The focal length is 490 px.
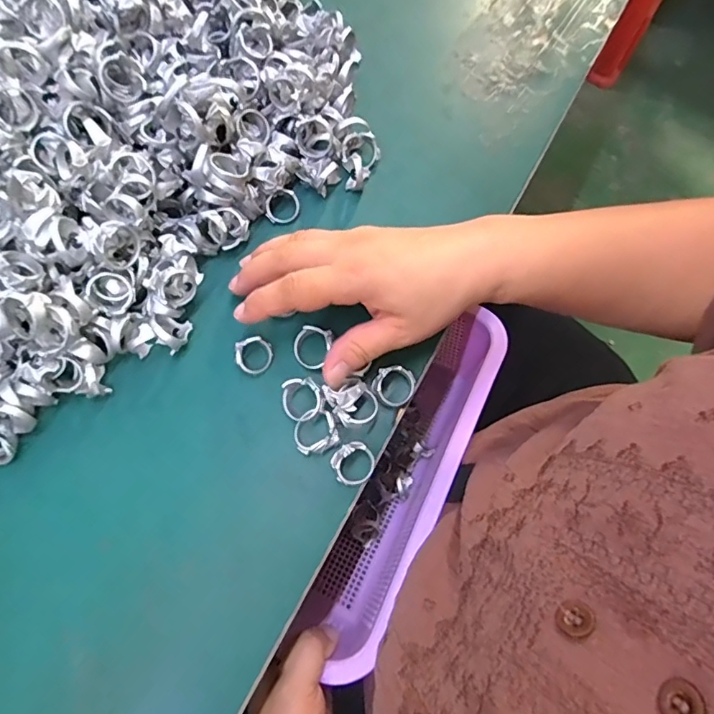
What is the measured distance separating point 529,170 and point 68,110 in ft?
0.987

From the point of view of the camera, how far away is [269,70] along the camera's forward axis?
12.82 inches

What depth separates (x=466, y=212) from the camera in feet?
1.142

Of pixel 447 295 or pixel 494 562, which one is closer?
pixel 494 562

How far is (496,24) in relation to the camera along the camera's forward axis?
0.397 m

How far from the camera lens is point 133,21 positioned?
31.6cm

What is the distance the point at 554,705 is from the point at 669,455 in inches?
3.71

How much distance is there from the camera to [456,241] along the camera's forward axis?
0.891 ft

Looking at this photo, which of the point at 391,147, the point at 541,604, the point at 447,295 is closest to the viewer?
the point at 541,604

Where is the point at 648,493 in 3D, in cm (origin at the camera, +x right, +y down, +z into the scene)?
(10.5, 4.9, 17.8)

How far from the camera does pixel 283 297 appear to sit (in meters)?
0.265

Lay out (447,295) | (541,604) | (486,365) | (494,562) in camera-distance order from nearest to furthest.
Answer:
1. (541,604)
2. (494,562)
3. (447,295)
4. (486,365)

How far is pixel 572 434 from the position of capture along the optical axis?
0.241 metres

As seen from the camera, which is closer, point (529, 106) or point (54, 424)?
point (54, 424)

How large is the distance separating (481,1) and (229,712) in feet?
1.735

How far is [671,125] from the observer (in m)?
1.304

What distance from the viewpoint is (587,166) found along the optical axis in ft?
4.125

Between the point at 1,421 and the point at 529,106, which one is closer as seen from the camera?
the point at 1,421

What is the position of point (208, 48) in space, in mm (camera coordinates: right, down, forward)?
(-100, -208, 332)

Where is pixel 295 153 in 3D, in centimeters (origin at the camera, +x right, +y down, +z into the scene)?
(-4.2, -14.1, 34.0)

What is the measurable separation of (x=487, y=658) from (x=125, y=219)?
0.292m

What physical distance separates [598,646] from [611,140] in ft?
4.598

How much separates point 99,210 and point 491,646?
0.975 ft
